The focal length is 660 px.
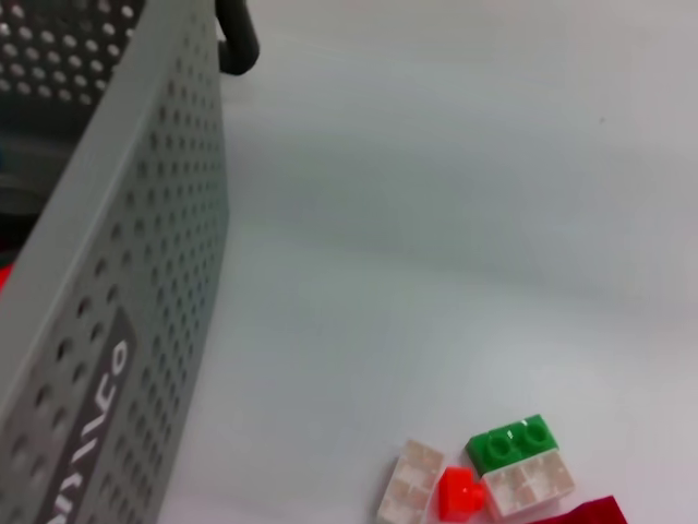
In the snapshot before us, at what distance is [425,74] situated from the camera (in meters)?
0.391

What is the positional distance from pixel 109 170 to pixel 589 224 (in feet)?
0.867

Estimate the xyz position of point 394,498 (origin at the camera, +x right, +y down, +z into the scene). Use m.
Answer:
(0.019, 0.082, 0.236)

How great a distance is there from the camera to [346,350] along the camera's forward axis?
280 mm

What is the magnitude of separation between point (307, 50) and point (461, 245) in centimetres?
16.1

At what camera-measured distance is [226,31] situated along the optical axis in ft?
1.088

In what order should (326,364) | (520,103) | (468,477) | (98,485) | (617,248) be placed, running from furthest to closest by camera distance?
(520,103), (617,248), (326,364), (468,477), (98,485)

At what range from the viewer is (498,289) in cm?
30.4

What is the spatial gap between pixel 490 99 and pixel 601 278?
0.419 ft

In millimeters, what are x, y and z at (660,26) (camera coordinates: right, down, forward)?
(206, -155, 435)

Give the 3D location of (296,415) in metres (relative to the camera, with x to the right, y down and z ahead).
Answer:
(-0.018, 0.059, 0.262)

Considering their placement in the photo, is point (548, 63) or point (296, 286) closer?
point (296, 286)

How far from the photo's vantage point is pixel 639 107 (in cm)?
38.6

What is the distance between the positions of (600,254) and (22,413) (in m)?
0.272

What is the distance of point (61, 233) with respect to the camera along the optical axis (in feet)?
0.380

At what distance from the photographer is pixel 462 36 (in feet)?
1.357

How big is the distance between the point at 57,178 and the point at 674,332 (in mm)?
293

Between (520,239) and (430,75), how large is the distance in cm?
12.5

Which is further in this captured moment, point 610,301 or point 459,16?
point 459,16

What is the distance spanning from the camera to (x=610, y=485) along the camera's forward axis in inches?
10.01

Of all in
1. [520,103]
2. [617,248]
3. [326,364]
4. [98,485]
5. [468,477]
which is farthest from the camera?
[520,103]

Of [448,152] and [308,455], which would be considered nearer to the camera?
[308,455]

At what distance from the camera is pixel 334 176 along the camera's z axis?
339mm
